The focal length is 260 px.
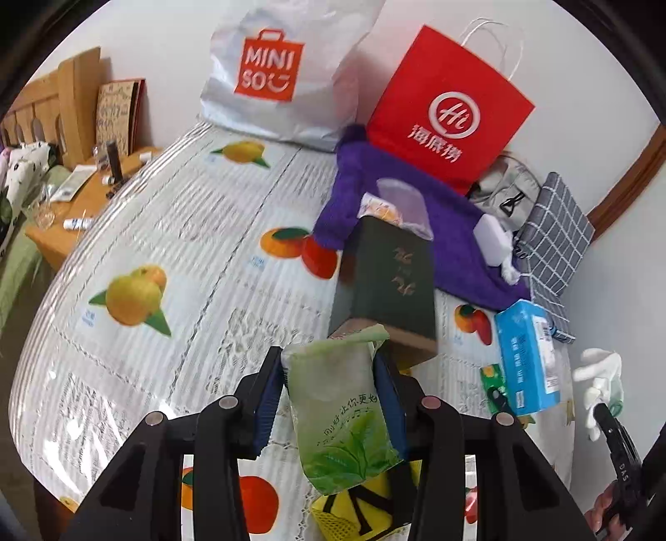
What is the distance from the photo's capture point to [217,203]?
0.828 ft

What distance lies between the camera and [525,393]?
9.41 inches

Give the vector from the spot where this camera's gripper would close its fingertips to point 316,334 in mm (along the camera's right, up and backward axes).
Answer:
(-11, -5, -92)

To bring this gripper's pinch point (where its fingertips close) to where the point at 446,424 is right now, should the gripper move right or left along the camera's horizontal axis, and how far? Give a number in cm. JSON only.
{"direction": "right", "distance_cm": 3.6}

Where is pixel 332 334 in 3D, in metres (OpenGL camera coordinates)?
(0.003, -0.036, -0.200)

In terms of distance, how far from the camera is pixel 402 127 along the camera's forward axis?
34.8cm

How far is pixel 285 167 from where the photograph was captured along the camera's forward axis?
31.9 cm

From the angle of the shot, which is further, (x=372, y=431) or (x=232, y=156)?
(x=232, y=156)

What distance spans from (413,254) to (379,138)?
0.27 metres

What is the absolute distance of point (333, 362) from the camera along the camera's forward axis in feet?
0.35

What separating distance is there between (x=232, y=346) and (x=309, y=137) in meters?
0.31

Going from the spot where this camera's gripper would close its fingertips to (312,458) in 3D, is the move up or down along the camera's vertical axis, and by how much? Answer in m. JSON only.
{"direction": "down", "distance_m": 0.040}

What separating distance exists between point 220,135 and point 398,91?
0.28 metres

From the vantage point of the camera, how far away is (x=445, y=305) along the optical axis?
11.77 inches

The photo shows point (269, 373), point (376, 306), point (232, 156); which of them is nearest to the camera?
point (269, 373)

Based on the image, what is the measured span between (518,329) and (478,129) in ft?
1.05

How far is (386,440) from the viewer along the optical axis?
102 millimetres

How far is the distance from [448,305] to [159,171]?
1.330 feet

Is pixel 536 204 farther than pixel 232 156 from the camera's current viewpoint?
Yes

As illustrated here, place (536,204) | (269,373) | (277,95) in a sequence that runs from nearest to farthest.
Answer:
(269,373) → (277,95) → (536,204)

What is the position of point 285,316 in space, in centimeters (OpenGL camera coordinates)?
(-3.8, -2.4, -22.0)

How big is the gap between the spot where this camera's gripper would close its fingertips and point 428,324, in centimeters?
9.9

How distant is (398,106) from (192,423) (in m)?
0.45

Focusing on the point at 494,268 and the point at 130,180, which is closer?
the point at 130,180

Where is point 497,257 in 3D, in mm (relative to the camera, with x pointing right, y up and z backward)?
(278, 52, -354)

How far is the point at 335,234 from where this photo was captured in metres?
0.26

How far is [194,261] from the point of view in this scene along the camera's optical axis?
0.21m
